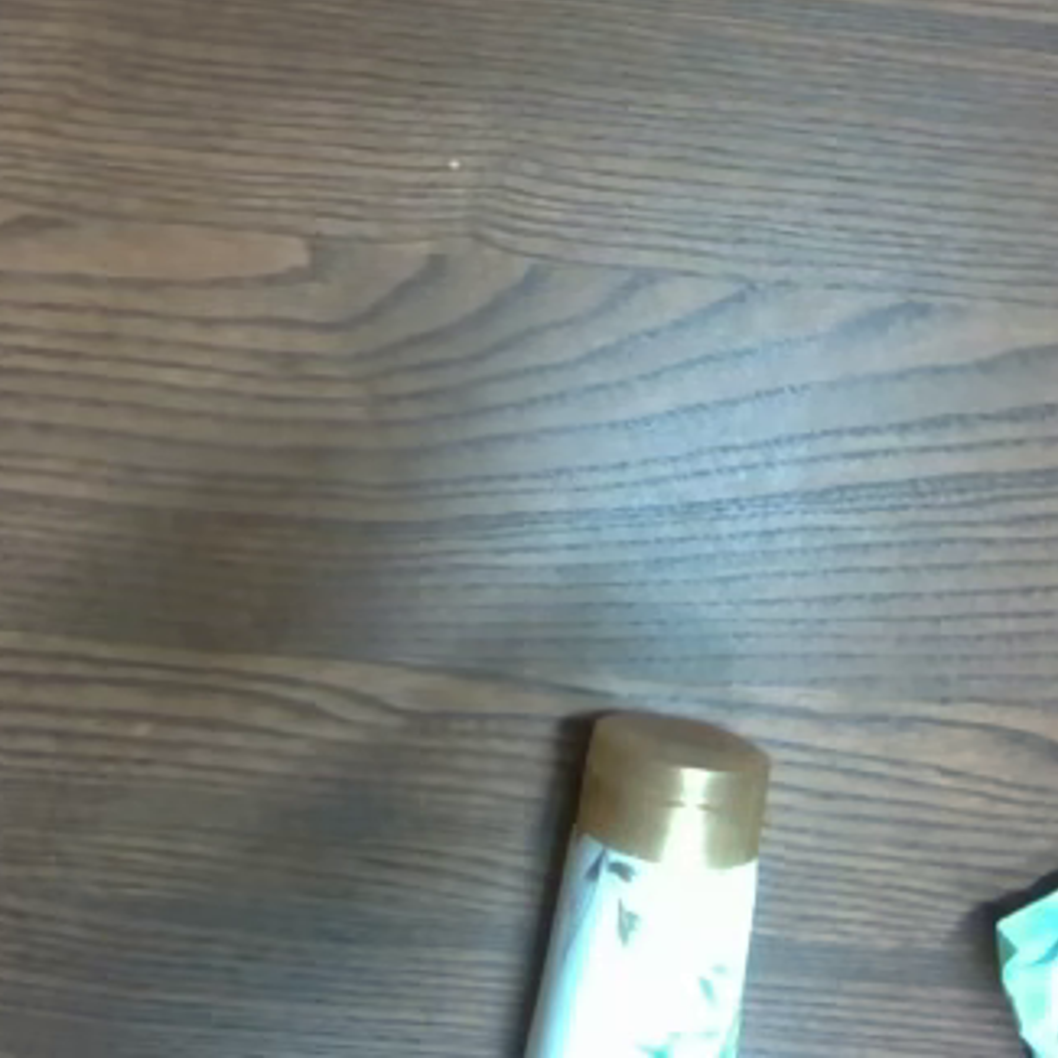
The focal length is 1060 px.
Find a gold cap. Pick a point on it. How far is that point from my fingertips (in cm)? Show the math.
Where the fingertips would meet: at (518, 849), depth ~ 9.5 cm
Gold cap: at (672, 776), depth ~ 26.0 cm
Forward = object depth - fingertip depth = 26.0 - 9.5 = 16.5 cm
Right of the fingertips ~ 3.6 cm
Down from the fingertips ~ 4.0 cm
Straight-line distance = sqrt(forward**2 + right**2 + down**2) = sqrt(16.5**2 + 3.6**2 + 4.0**2) = 17.4 cm
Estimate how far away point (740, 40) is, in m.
0.319
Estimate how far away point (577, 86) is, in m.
0.317
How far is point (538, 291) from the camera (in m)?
0.313
